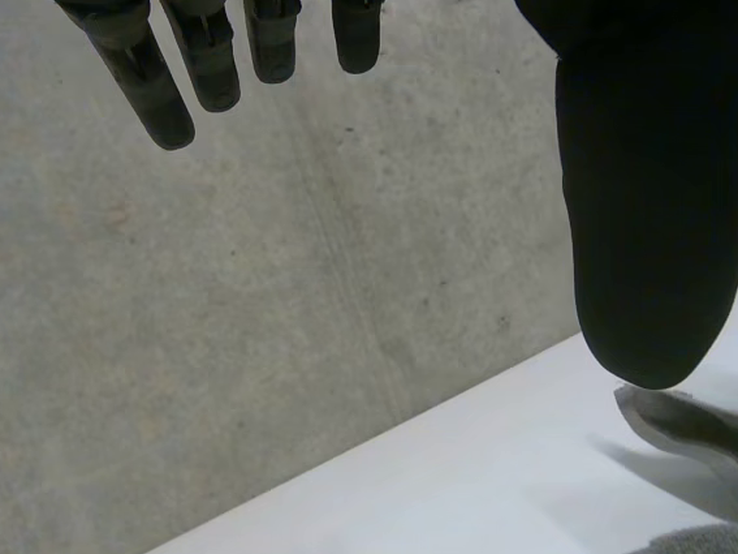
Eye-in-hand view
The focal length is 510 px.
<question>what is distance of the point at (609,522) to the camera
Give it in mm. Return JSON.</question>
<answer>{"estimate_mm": 454}</answer>
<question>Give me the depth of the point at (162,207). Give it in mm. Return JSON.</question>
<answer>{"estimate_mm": 653}</answer>
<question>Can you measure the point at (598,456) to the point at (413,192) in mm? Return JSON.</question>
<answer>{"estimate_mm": 422}</answer>
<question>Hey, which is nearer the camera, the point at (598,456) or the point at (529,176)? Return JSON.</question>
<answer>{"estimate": "point at (598,456)"}</answer>
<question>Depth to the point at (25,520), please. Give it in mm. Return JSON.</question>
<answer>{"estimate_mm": 619}</answer>
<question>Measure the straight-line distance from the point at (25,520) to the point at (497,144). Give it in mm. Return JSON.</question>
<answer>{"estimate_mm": 812}</answer>
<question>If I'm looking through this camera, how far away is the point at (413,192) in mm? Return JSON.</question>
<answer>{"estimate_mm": 754}</answer>
